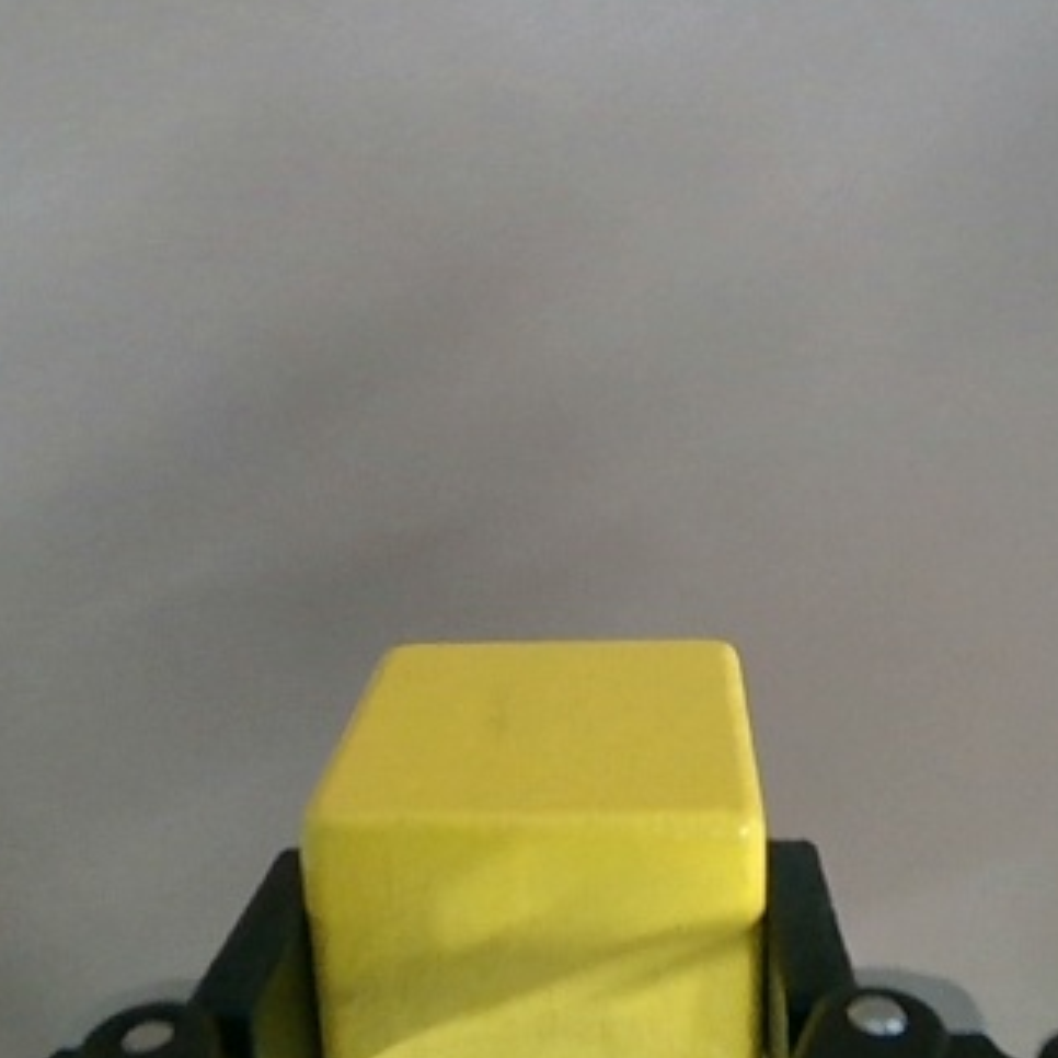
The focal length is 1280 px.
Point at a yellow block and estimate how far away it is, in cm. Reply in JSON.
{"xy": [537, 823], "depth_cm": 13.3}
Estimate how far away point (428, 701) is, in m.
0.160
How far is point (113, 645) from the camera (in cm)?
37.0
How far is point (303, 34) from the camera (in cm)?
31.7
